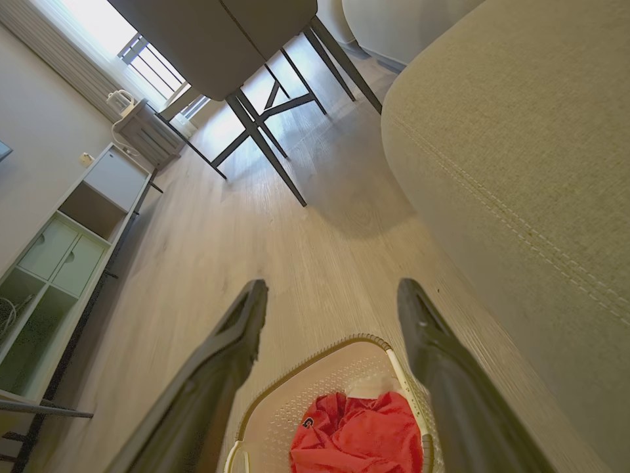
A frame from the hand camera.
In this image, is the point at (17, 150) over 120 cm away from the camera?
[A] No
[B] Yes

B

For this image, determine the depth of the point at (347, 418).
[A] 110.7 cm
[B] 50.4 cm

B

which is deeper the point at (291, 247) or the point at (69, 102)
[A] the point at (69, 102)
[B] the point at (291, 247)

A

